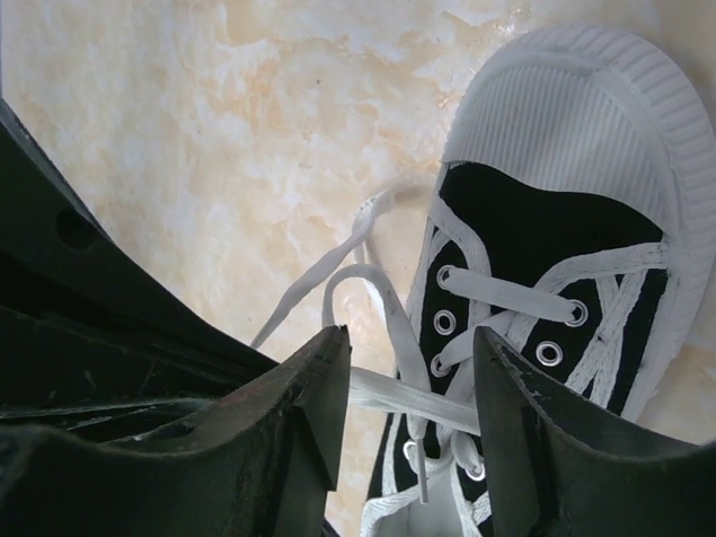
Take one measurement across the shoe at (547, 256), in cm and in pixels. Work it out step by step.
Physical size ≈ 15.4 cm
Endpoints: (380, 449), (692, 89)
Size in pixels = sqrt((692 - 380)^2 + (449 - 89)^2) = 476 px
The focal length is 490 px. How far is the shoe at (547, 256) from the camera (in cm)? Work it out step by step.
Distance from the camera = focal length * physical size / size in pixels = 490 * 15.4 / 476 = 15.9 cm
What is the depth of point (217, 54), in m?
0.29
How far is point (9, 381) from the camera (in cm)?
7.8
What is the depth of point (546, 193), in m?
0.15
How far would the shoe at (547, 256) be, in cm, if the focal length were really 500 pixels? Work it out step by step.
Distance from the camera = focal length * physical size / size in pixels = 500 * 15.4 / 476 = 16.2 cm
